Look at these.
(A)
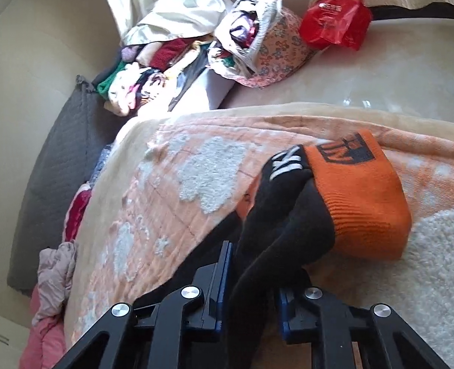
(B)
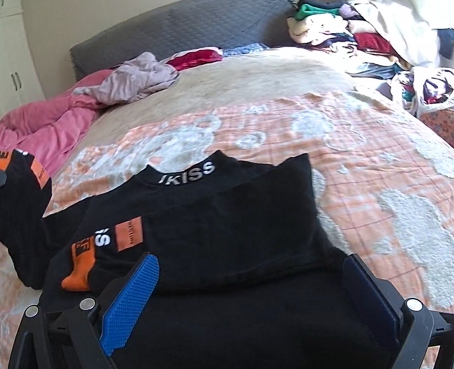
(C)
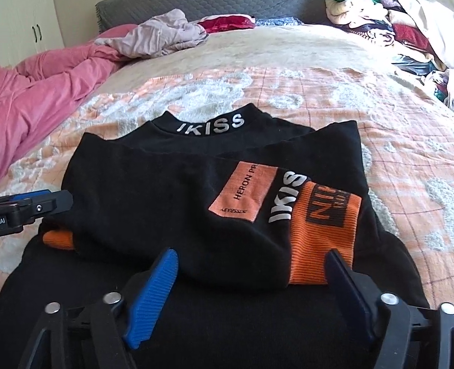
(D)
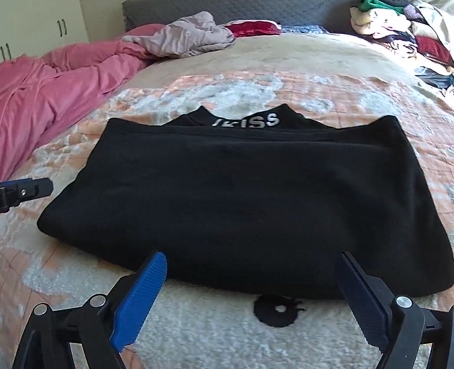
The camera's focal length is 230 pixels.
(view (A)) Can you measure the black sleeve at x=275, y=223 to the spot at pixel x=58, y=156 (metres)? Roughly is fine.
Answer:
approximately 2.09m
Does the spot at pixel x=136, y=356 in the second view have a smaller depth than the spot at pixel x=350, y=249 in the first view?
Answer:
no
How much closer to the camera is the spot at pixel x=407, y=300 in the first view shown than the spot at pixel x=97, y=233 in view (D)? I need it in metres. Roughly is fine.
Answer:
0.11m
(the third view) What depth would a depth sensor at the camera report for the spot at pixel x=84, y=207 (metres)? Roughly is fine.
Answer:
approximately 0.20m
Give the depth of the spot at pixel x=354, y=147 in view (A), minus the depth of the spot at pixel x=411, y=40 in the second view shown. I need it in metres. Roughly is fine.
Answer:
-0.84m
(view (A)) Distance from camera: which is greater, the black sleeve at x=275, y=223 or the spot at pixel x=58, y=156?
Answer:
the spot at pixel x=58, y=156
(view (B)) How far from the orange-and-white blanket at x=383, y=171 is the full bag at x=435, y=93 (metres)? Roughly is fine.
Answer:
approximately 1.16m
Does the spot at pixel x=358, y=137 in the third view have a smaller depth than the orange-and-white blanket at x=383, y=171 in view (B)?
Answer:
yes
